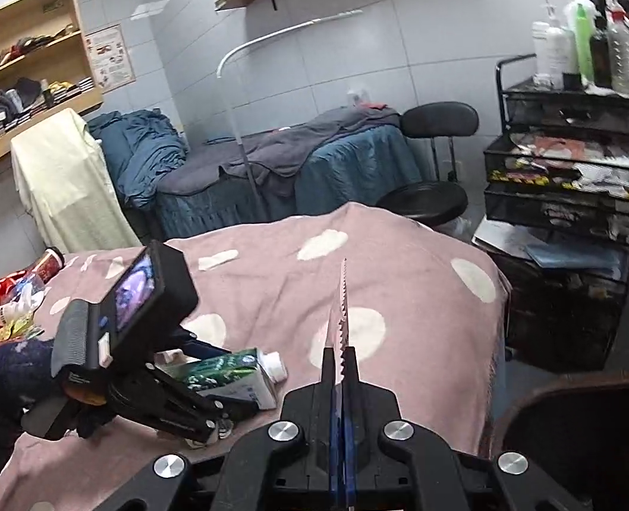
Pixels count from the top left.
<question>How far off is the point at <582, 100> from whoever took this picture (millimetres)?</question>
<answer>Depth: 537 millimetres.</answer>
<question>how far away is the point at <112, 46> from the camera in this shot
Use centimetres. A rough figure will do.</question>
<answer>Its depth is about 239 centimetres.</answer>
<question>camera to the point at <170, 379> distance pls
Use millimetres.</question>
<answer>Maybe 255 millimetres.</answer>
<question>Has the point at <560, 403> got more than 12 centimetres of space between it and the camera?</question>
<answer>Yes.</answer>
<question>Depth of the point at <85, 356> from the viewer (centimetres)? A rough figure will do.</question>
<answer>That's 21 centimetres.</answer>
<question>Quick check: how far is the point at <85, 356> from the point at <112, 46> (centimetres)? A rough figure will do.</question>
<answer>327 centimetres</answer>
